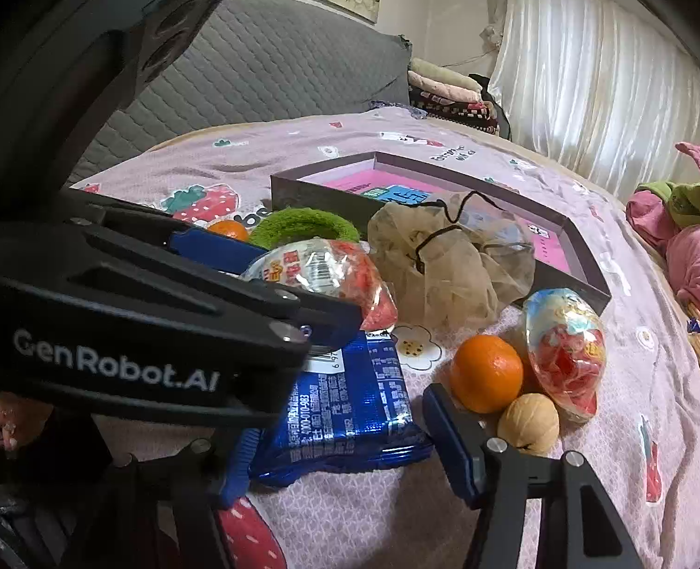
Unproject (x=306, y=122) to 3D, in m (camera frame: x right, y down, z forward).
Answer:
(-0.123, -0.465, 0.713)

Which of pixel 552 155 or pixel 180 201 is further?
pixel 552 155

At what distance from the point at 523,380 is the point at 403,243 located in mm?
96

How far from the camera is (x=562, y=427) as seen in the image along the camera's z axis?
0.341 feet

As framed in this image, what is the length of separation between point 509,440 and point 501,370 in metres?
0.03

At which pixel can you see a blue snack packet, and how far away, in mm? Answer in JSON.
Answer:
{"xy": [348, 403], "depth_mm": 93}

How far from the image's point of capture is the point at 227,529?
0.08 m

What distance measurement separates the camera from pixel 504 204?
344 mm

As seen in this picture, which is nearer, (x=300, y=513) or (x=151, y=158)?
(x=300, y=513)

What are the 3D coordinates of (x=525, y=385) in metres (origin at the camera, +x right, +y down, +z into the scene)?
(0.086, 0.047, 0.114)

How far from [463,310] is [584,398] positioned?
7.9cm

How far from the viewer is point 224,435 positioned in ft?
0.24

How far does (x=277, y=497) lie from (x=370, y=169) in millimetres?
420

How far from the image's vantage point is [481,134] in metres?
1.24

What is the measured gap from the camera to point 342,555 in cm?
7.0

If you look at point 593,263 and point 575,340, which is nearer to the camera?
point 575,340

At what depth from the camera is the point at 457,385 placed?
125mm

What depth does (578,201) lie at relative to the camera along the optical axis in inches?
20.41
